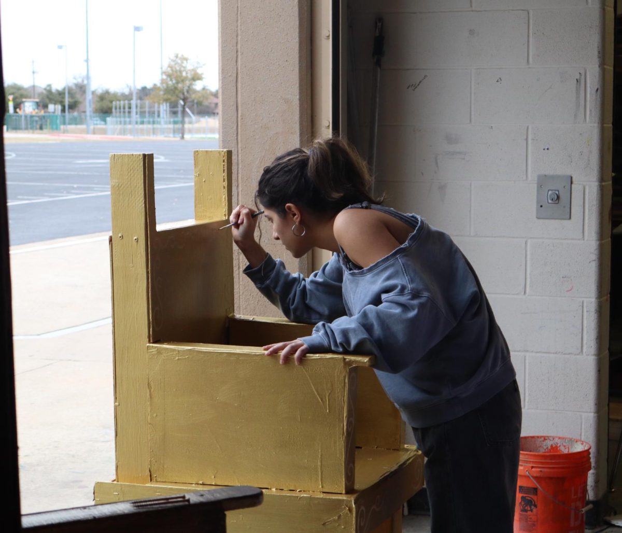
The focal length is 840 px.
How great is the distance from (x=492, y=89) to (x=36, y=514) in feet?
8.94

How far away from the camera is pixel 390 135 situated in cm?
336

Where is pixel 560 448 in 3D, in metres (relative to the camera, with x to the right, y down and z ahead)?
(0.95, 0.70, 3.21)

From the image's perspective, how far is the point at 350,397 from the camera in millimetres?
1728

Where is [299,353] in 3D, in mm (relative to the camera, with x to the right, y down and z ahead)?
(-23, 179, 1719)

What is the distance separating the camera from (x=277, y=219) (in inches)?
82.3

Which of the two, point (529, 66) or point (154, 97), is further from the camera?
point (154, 97)

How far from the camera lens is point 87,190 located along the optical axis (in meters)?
17.0

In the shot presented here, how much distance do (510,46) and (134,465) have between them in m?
2.17

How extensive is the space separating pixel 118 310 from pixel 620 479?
2.91 metres

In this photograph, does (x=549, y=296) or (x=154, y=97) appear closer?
(x=549, y=296)

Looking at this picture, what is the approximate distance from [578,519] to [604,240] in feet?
3.48

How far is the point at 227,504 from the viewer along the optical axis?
3.33 feet

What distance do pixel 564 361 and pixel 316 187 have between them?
168cm

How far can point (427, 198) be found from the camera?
11.0 ft

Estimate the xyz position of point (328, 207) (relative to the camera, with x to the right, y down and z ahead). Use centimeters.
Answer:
(4, -15, 207)

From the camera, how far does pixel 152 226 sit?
1.85 metres

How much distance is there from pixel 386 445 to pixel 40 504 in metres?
2.10

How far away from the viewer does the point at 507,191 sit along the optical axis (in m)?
3.28

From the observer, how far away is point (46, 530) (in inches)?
33.8

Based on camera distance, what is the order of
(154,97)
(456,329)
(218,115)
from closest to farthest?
(456,329), (218,115), (154,97)

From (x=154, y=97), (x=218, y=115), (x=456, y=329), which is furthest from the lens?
(x=154, y=97)
